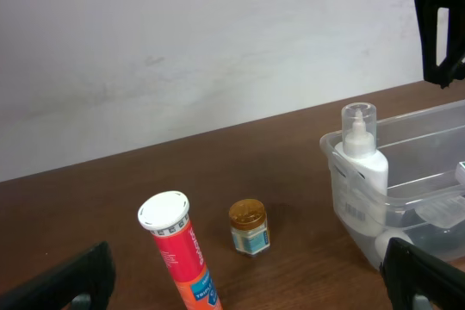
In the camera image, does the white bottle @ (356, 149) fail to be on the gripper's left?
Yes.
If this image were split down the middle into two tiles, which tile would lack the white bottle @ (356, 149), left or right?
Left.
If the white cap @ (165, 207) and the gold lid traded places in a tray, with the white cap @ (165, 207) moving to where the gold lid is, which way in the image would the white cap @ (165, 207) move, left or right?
Right.
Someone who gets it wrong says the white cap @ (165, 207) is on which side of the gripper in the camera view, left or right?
Right.
